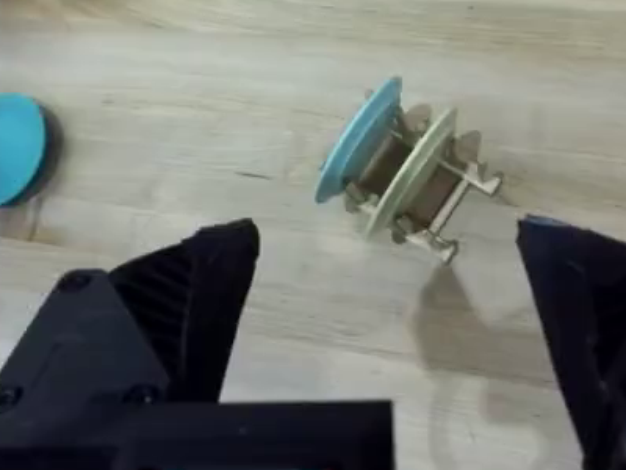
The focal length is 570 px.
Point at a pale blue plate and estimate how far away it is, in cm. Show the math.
Position in the image: (368, 129)
Opposite edges: (319, 203), (399, 80)
Span in pixels = √((399 - 319)² + (203 - 80)²) = 147 px
Physical span ≈ 10.9 cm
Distance from the camera = focal length × physical span / span in pixels = 570 × 10.9 / 147 = 42.3 cm
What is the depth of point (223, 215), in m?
0.517
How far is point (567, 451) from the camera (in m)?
0.425
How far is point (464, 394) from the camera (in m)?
0.447
